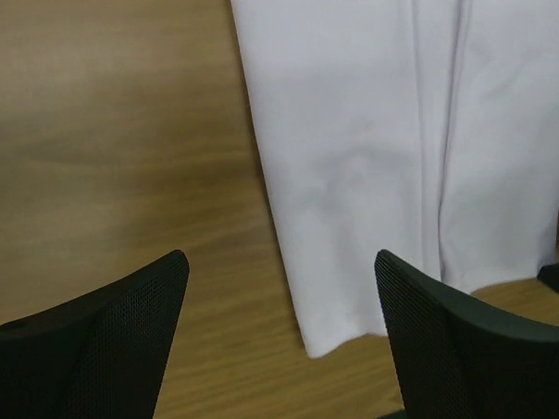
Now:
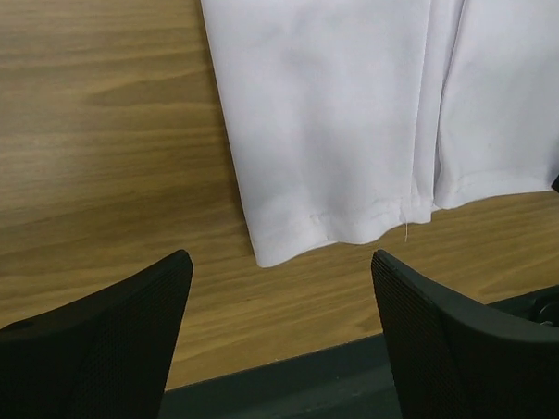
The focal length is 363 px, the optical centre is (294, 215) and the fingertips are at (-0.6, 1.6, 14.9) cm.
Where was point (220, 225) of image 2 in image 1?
[278, 326]
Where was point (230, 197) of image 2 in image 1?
[286, 305]
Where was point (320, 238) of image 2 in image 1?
[354, 331]
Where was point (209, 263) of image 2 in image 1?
[270, 356]
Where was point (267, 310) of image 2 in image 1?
[315, 390]
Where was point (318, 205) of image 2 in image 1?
[351, 307]
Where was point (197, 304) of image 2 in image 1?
[260, 389]
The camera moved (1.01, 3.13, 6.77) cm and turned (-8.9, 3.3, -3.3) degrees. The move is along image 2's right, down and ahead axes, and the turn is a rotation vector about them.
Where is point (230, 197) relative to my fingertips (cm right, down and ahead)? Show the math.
In image 1: (286, 305)
Lens distortion: small
With the camera's turn undone = (286, 305) rotated by (8.9, -3.3, 3.3) degrees = (262, 246)
Disparity in y = 246 - 197 = 49 px
Pixels from centre = 246 - 215 = 31 px
Depth = (focal length * move down - pixels from centre * move ahead) / disparity = (363 * 3.13 - 31 * 6.77) / 49 = (1136.19 - 209.87) / 49 = 926.32 / 49 = 18.9 cm
Right of the camera = (x - centre x) * depth / focal length = (230 - 294) * 18.9 / 363 = -3.3 cm
Down from the camera = (y - centre y) * depth / focal length = (197 - 215) * 18.9 / 363 = -0.9 cm
Offset = (right, down, depth) - fingertips = (-3.3, -0.9, 18.9) - (-0.6, 1.6, 14.9) = (-2.7, -2.5, 4.0) cm
Between the fingers? no
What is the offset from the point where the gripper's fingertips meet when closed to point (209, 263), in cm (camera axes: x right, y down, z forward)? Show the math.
In image 1: (270, 356)
Lens distortion: small
With the camera's turn undone = (270, 356) rotated by (8.9, -3.3, 3.3) degrees = (244, 293)
Disparity in x = 244 - 209 = 35 px
Pixels from centre = 244 - 294 = -50 px
Depth = (focal length * move right - pixels from centre * move ahead) / disparity = (363 * 1.01 - (-50) * 6.77) / 35 = (366.63 - (-338.5)) / 35 = 705.13 / 35 = 20.1 cm
Right of the camera = (x - centre x) * depth / focal length = (209 - 294) * 20.1 / 363 = -4.7 cm
Down from the camera = (y - centre y) * depth / focal length = (263 - 215) * 20.1 / 363 = 2.7 cm
Offset = (right, down, depth) - fingertips = (-4.7, 2.7, 20.1) - (-0.6, 1.6, 14.9) = (-4.1, 1.1, 5.2) cm
Between the fingers? no
